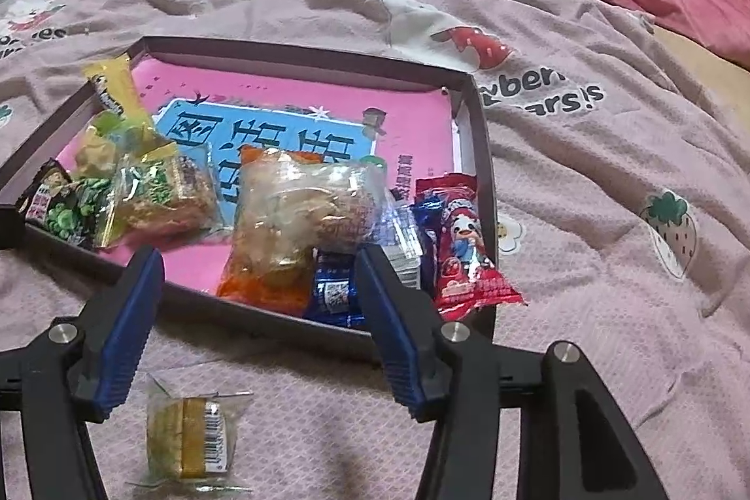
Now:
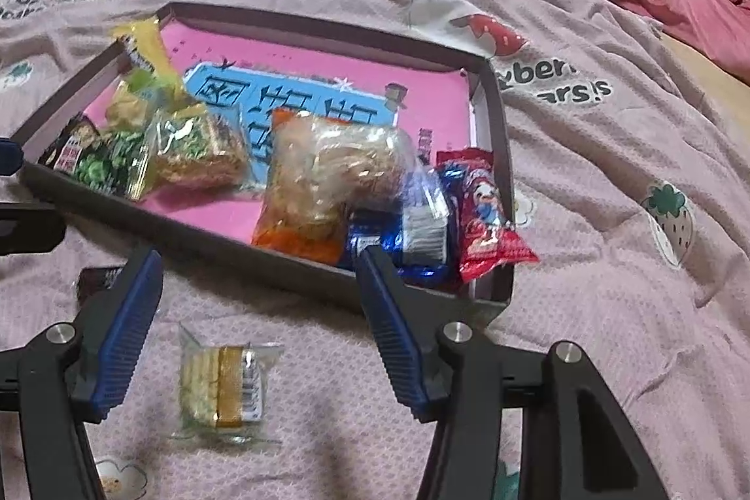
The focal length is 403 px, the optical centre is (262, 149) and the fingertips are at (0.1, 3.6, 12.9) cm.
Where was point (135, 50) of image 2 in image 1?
[105, 91]
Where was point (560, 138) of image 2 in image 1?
[551, 153]
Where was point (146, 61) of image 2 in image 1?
[116, 102]
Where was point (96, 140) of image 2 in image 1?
[65, 187]
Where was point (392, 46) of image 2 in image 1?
[370, 69]
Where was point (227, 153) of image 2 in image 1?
[192, 197]
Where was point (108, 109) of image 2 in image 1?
[77, 154]
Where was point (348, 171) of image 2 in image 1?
[309, 215]
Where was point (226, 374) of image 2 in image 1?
[190, 426]
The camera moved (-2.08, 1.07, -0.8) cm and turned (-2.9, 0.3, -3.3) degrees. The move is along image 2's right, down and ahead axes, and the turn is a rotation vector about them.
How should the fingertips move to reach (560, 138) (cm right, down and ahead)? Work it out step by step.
In image 1: (551, 153)
Lens distortion: too large to triangulate
Depth by eye ≈ 24.7 cm
Right of the camera ≈ 23.0 cm
Down from the camera ≈ -0.8 cm
From the fingertips = (right, down, depth) - fingertips = (23.0, -0.8, 24.7) - (0.1, 3.6, 12.9) = (22.9, -4.4, 11.8) cm
If I closed now, would that point be between the fingertips? no
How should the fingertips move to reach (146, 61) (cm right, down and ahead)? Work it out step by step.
In image 1: (116, 102)
Lens distortion: too large to triangulate
Depth by eye ≈ 29.1 cm
Right of the camera ≈ -8.8 cm
Down from the camera ≈ -6.7 cm
From the fingertips = (right, down, depth) - fingertips = (-8.8, -6.7, 29.1) - (0.1, 3.6, 12.9) = (-8.9, -10.3, 16.2) cm
If I closed now, would that point be between the fingertips? no
